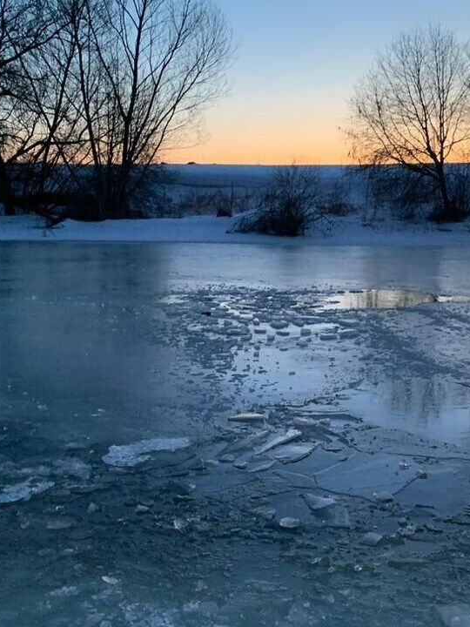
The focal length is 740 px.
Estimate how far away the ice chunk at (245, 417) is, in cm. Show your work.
Edge pixels: (228, 417), (267, 417)
Real size ≈ 27.1 cm
Size in pixels = 267 - 228 = 39 px
Distance = focal length · real size / size in pixels = 740 · 27.1 / 39 = 514.2 cm
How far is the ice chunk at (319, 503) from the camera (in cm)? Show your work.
Edge pixels: (303, 497), (337, 503)
Real size ≈ 17.8 cm
Size in pixels = √((337 - 303)² + (503 - 497)²) = 35 px
Distance = focal length · real size / size in pixels = 740 · 17.8 / 35 = 376.3 cm
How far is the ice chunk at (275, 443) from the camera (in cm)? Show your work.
Edge pixels: (255, 454), (299, 430)
Real size ≈ 32.1 cm
Size in pixels = √((299 - 255)² + (454 - 430)²) = 50 px
Distance = focal length · real size / size in pixels = 740 · 32.1 / 50 = 475.1 cm
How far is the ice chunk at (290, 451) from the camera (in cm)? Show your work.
Edge pixels: (272, 459), (318, 444)
Real size ≈ 29.3 cm
Size in pixels = √((318 - 272)² + (459 - 444)²) = 48 px
Distance = focal length · real size / size in pixels = 740 · 29.3 / 48 = 451.7 cm
